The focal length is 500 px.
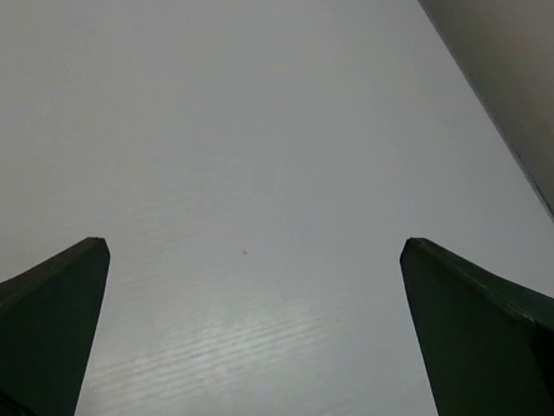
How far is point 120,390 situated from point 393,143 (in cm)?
31.1

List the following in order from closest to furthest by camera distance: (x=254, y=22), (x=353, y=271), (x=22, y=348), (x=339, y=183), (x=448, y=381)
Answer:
(x=22, y=348), (x=448, y=381), (x=353, y=271), (x=339, y=183), (x=254, y=22)

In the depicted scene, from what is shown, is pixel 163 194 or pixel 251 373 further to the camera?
pixel 163 194

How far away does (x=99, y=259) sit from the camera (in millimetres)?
142

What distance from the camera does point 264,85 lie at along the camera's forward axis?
1.462 ft

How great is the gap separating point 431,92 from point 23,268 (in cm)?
41.0

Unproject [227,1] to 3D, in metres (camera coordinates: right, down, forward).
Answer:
(-0.049, -0.202, 0.475)

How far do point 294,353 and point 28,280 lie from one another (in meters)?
0.27

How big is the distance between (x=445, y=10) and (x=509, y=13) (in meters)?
0.09

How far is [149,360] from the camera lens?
0.32 meters

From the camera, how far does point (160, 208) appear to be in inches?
14.41

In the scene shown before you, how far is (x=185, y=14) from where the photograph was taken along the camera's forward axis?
0.45 m

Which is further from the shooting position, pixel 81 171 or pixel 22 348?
pixel 81 171

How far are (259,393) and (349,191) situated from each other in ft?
0.59

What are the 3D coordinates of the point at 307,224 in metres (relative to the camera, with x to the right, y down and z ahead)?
(0.025, 0.013, 0.401)

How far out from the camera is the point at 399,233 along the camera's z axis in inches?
16.77

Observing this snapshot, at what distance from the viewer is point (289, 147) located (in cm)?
42.6

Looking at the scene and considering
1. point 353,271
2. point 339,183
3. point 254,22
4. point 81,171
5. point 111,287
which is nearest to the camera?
point 111,287

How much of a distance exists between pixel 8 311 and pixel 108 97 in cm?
32.9

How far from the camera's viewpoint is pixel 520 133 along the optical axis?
567 mm

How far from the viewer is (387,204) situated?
17.12 inches

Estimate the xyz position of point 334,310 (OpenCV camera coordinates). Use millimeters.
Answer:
(43, 76, 378)

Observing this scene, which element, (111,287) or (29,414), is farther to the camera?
(111,287)
